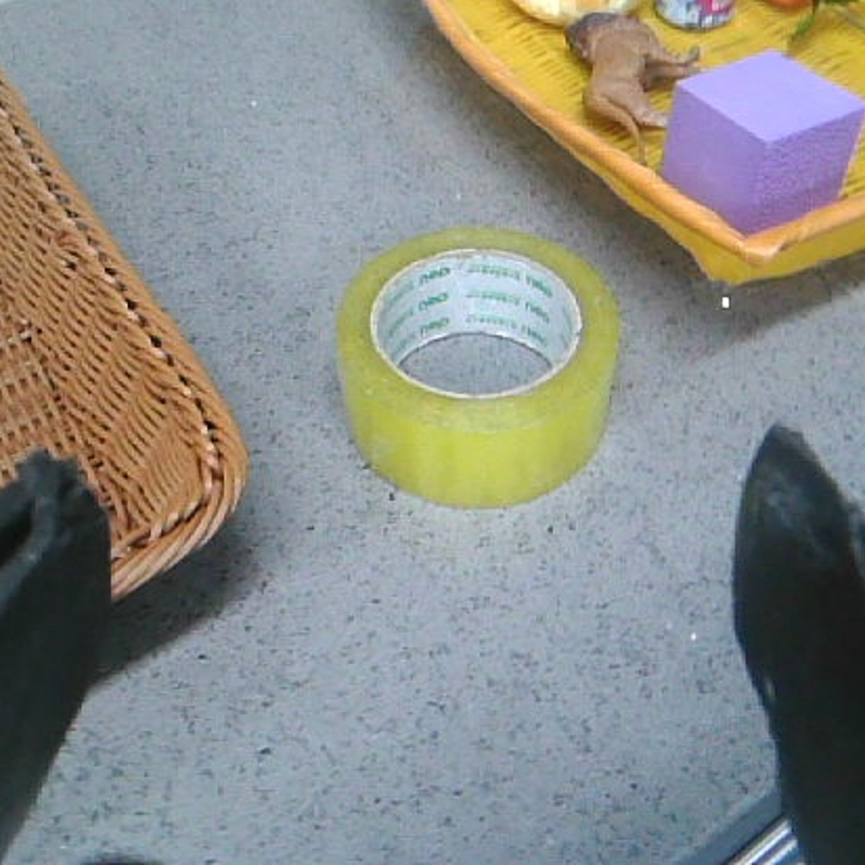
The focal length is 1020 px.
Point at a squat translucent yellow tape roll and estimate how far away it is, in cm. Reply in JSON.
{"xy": [453, 447], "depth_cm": 36.6}
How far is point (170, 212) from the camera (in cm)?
51.9
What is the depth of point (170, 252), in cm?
49.7
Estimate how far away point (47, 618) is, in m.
0.087
